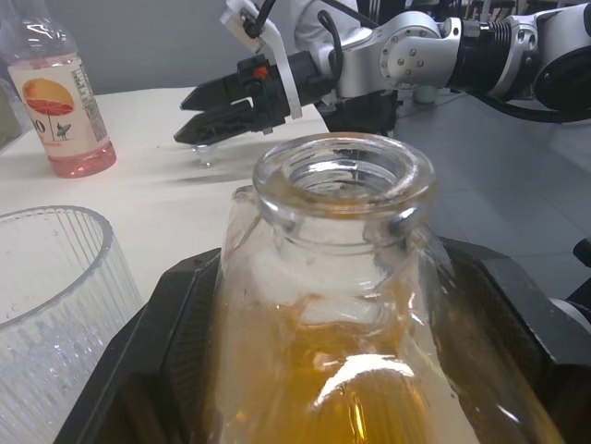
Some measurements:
Q: Distance of the surface at x=30, y=313 from the lens? Reply in plain English.
A: 3.8 inches or so.
Q: Distance between the surface at x=232, y=318 and the surface at x=188, y=311 please
Reply in plain English.
A: It comes to 0.4 inches.
Q: Which is further into the scene, the surface at x=60, y=156 or the surface at x=232, y=318? Reply in plain English.
A: Looks like the surface at x=60, y=156.
Q: i need the depth for the surface at x=335, y=82
Reply in plain English.
A: It's roughly 13.0 inches from the lens.
Q: The surface at x=188, y=311: less than 1.3 inches from camera?
A: Nope
Q: So how far away from us is the surface at x=498, y=95 in this picture? Reply in plain English.
A: About 12.5 inches.
Q: Where along the depth axis is the surface at x=34, y=252, counting from the camera? Reply in plain English.
A: Approximately 5.5 inches.
